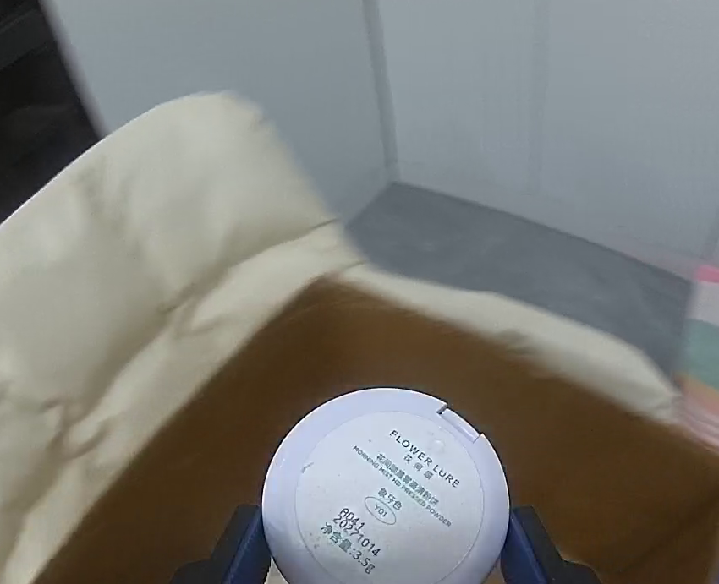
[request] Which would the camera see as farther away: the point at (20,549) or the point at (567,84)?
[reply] the point at (567,84)
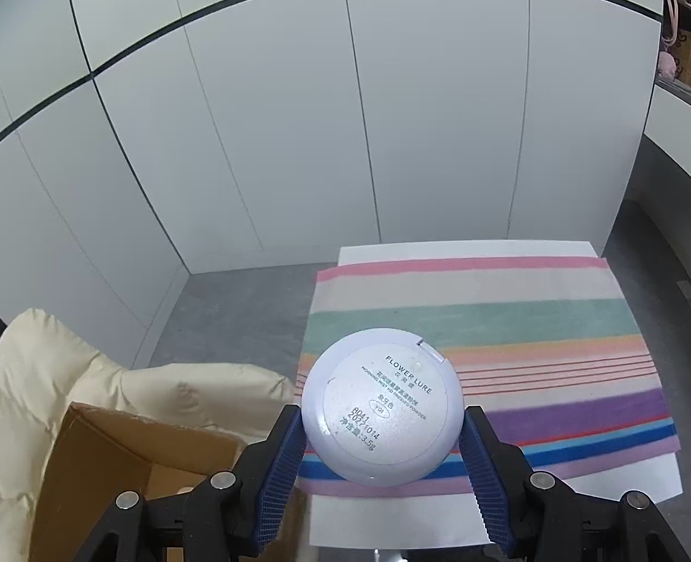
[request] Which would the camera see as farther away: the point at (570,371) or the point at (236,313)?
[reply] the point at (236,313)
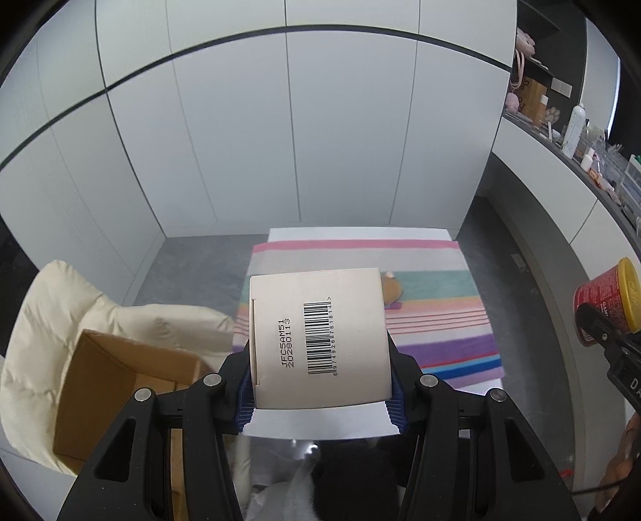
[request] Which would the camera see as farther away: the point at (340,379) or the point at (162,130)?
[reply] the point at (162,130)
